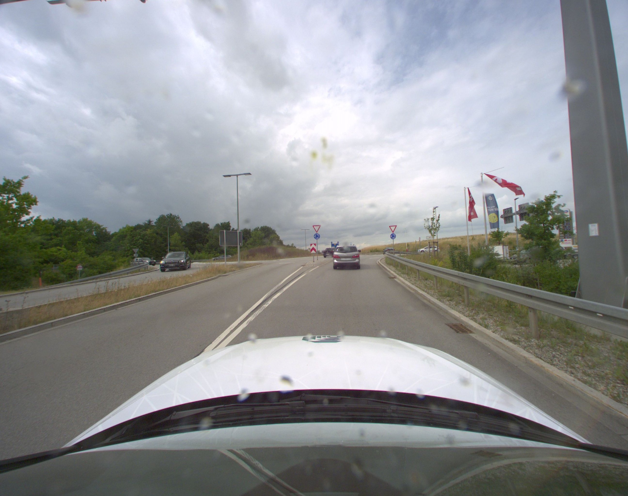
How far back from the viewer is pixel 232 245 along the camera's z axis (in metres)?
17.8

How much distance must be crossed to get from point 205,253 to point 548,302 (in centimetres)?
7124

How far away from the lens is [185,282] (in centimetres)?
1004

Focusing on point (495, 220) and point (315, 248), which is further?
point (495, 220)

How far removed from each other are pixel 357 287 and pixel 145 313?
253 inches

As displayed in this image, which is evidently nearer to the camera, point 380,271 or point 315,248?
point 380,271

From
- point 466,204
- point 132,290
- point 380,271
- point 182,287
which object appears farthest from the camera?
point 466,204

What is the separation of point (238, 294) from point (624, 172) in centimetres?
895

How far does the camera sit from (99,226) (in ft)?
224

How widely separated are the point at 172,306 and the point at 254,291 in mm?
2634

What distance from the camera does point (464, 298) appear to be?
5795 millimetres

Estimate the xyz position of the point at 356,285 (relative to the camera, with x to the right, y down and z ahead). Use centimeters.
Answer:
(149, 151, 915)

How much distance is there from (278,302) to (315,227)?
15899 mm

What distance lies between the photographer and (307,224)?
22317 mm

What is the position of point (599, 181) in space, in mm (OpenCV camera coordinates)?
(4701, -1072, 3936)

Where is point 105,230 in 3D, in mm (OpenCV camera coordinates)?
(-62596, -4675, 68920)

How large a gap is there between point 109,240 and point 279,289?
8318 cm

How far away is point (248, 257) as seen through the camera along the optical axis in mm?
38529

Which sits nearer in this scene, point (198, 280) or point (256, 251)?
point (198, 280)

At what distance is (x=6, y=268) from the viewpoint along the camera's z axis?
69.1ft

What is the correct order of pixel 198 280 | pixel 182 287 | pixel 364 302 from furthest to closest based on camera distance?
pixel 198 280
pixel 182 287
pixel 364 302

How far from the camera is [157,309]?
5.92 metres

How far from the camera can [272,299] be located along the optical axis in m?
6.94
